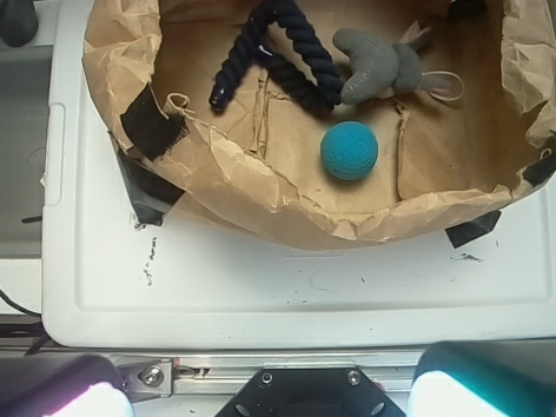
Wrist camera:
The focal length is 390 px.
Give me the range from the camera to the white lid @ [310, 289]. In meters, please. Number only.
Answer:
0.284
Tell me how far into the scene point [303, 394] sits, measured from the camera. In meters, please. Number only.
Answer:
0.257
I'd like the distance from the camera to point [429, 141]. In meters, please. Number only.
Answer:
0.304
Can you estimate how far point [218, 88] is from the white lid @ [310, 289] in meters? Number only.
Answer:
0.163
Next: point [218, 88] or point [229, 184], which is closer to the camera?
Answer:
point [229, 184]
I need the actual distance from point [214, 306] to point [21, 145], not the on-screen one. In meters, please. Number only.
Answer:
0.208
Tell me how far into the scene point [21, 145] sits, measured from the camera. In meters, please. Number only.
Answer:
0.306
